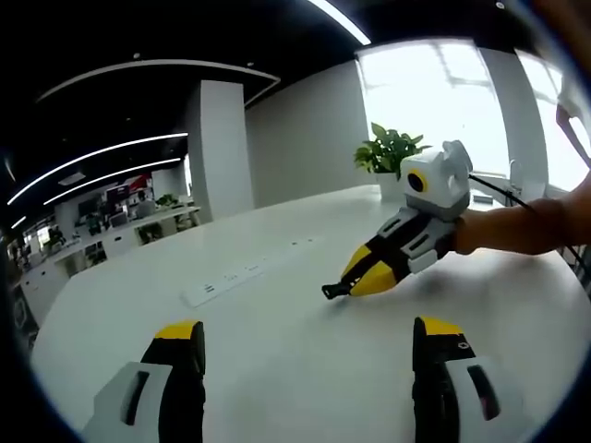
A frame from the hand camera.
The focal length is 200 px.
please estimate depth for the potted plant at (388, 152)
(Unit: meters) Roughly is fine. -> 0.73 meters
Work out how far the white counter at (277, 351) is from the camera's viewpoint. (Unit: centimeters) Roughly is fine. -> 15 centimeters
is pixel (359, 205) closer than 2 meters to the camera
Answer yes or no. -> Yes
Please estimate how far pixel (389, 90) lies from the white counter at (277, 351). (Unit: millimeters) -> 2679 millimeters
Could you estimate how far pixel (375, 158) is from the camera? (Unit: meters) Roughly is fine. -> 0.84 meters
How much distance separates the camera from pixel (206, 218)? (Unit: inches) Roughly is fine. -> 95 inches
